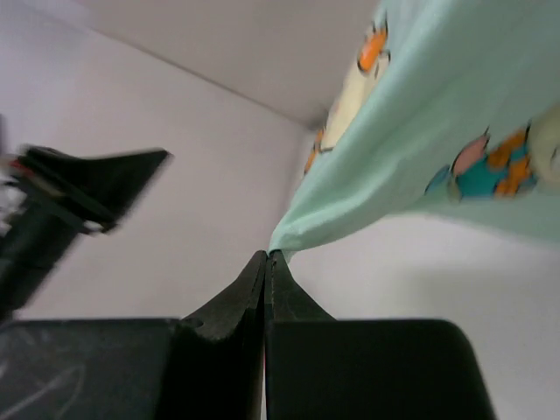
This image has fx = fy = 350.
what is the distance from camera to the spot at (x=356, y=255) minus the distance to the spot at (x=420, y=249) 0.11 metres
farther from camera: the spot at (x=463, y=255) or the spot at (x=52, y=61)? The spot at (x=52, y=61)
Give the depth of the spot at (x=439, y=360) relative to the camera. 0.03 metres
Is the separation between the spot at (x=260, y=204) and the camera under 1.7 metres? (yes/no) Yes
Give me the range from the camera to the spot at (x=84, y=66). 0.74 metres
dist the spot at (x=52, y=61) to the spot at (x=420, y=249)? 0.80 metres
